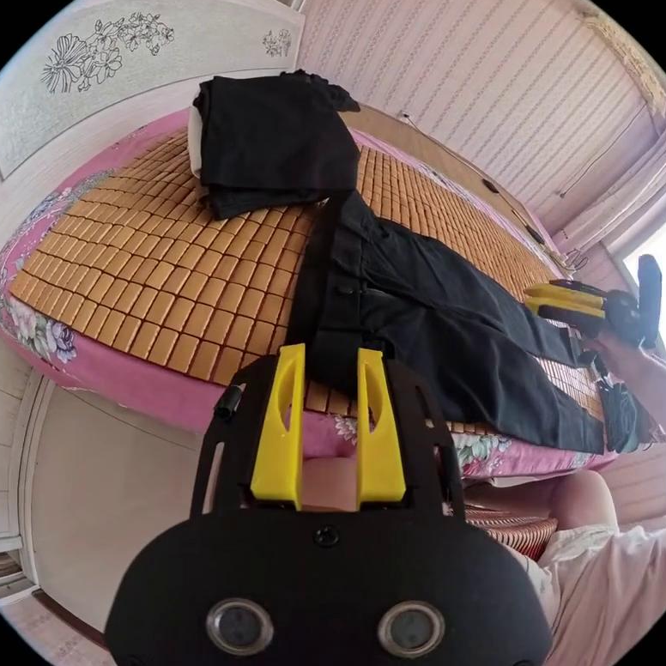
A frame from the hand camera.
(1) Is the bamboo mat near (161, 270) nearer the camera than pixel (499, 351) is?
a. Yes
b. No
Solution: a.
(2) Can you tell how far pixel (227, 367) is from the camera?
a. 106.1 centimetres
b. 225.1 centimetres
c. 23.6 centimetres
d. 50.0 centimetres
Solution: c.
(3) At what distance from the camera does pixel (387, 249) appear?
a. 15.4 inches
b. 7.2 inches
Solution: a.
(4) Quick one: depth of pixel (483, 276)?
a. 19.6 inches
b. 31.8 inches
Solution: a.
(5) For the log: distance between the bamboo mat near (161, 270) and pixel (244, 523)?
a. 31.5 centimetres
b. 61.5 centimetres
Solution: a.
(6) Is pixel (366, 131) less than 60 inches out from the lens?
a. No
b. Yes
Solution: b.
